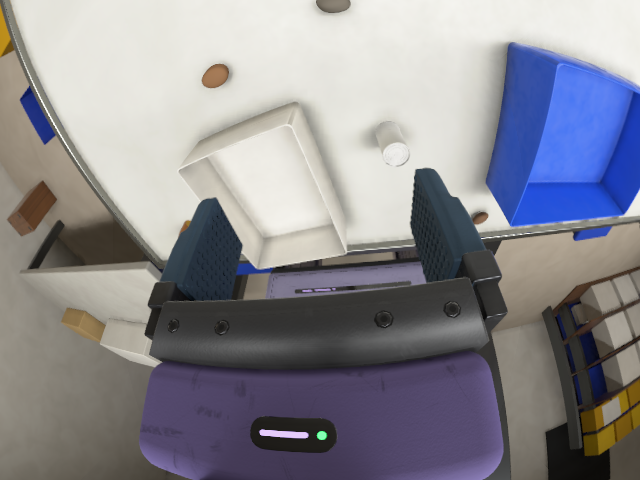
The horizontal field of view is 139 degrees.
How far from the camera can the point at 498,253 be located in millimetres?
2049

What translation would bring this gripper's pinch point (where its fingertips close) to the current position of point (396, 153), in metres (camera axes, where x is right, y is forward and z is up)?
(0.143, 0.327, 0.146)

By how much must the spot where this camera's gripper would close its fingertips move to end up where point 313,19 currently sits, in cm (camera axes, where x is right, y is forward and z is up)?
(-1.0, 22.0, 37.3)

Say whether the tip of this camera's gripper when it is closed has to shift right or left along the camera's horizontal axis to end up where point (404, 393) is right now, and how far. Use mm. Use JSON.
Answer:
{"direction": "right", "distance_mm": 19}

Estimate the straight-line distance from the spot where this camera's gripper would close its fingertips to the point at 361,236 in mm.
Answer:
662

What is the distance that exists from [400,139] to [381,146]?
1.56 inches

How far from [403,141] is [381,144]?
0.04m

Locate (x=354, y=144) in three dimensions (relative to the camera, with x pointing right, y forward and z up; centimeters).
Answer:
(7.6, 55.1, 21.0)

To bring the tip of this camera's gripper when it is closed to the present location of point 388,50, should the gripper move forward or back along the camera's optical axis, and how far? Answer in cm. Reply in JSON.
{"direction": "forward", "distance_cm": 25.7}

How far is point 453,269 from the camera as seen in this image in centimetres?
8.0

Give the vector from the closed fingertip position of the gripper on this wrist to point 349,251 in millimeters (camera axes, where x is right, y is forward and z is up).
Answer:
(91, 667, -50)

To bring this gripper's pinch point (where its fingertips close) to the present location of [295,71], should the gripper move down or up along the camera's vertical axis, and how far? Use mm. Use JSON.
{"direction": "up", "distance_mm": 306}

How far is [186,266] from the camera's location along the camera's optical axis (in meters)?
0.09

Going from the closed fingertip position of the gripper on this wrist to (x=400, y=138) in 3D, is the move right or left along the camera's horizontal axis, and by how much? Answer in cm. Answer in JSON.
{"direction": "right", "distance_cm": 15.2}

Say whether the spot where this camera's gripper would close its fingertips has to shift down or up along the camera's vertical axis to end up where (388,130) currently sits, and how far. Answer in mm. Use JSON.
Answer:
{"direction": "up", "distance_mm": 200}

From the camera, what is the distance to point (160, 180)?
0.63 meters

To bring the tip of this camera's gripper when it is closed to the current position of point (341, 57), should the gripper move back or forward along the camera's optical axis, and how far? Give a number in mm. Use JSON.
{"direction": "forward", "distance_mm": 275}

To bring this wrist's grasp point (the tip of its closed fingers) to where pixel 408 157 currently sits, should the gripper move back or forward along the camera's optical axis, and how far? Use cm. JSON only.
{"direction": "forward", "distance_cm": 33.1}

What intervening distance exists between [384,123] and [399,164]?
102mm

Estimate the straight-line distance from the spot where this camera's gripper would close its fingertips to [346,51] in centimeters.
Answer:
42.7
